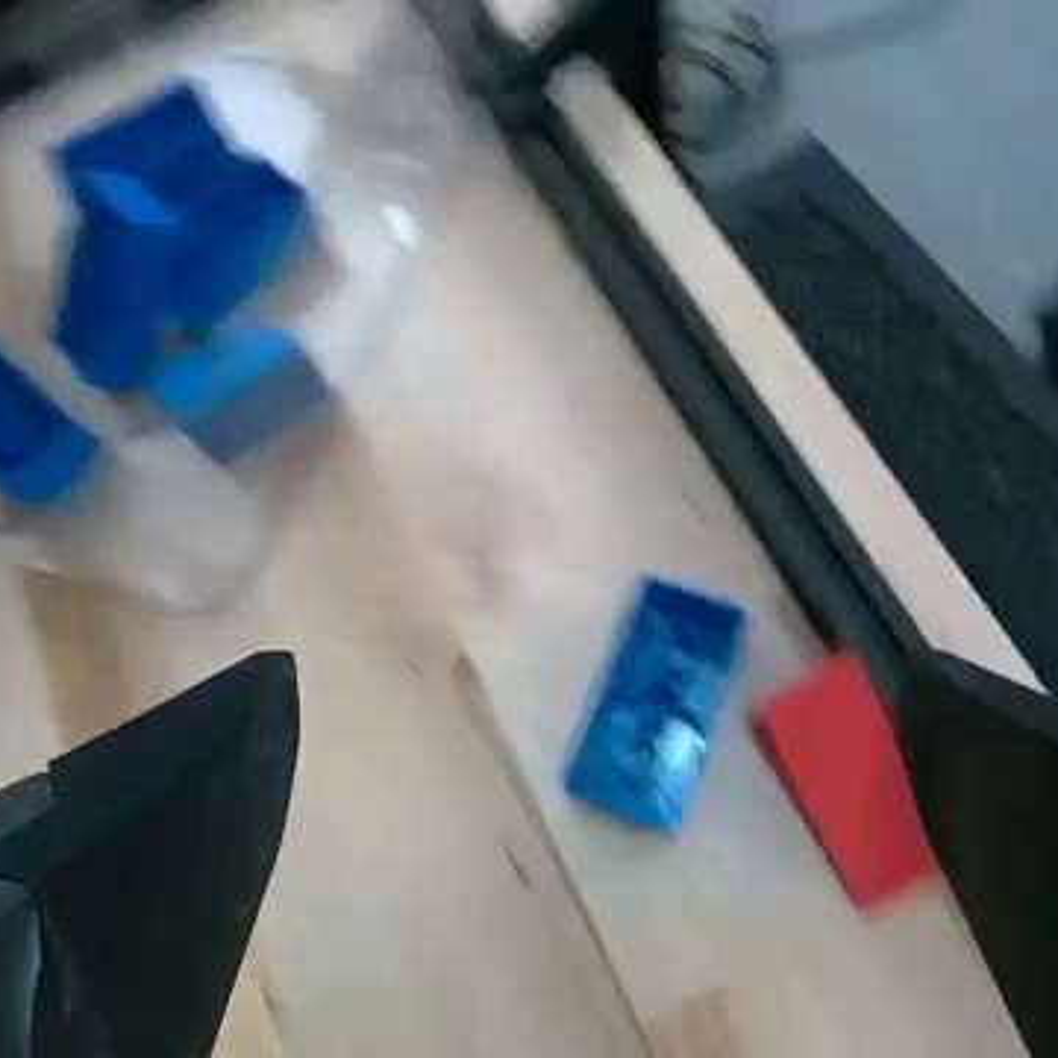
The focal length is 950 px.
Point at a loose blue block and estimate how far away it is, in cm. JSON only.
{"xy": [656, 700], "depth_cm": 25.8}
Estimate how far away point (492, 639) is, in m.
0.292
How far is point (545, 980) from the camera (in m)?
0.255
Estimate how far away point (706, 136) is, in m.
1.388
